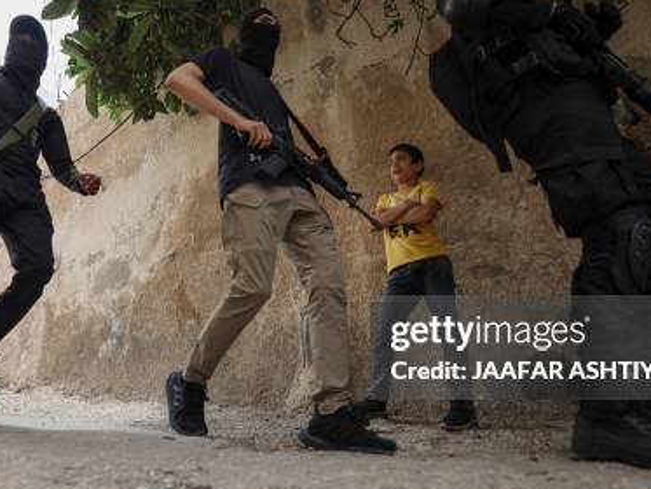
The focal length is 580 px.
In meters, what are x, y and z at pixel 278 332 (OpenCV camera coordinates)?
(-0.25, 0.45, 3.01)

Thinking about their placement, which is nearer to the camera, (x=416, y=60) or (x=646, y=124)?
(x=646, y=124)

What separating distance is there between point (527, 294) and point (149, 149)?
2907 mm

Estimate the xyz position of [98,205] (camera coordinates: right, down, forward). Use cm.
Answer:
(-182, -31, 450)

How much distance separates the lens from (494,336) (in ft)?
8.21

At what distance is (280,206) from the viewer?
1997mm

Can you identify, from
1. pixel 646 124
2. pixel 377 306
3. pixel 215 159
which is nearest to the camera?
pixel 646 124

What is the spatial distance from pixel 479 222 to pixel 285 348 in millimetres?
1128

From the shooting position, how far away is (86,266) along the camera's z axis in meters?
4.36

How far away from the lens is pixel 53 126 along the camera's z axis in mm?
2405

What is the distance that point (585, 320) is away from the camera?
161cm

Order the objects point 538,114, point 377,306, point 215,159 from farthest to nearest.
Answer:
point 215,159
point 377,306
point 538,114

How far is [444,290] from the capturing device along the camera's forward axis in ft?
8.25

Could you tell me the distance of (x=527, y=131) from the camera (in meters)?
1.71

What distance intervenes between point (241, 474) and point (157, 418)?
1.71 m

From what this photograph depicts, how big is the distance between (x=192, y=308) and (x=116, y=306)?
2.59ft

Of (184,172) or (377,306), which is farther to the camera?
(184,172)

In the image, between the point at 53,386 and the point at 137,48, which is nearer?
the point at 137,48

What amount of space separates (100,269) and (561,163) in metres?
3.50

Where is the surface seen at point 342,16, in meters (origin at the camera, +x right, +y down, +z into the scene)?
(0.09, -1.29, 3.28)

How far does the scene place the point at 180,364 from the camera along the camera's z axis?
11.3 feet

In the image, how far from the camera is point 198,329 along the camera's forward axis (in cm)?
343

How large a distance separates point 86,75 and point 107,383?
1954 mm
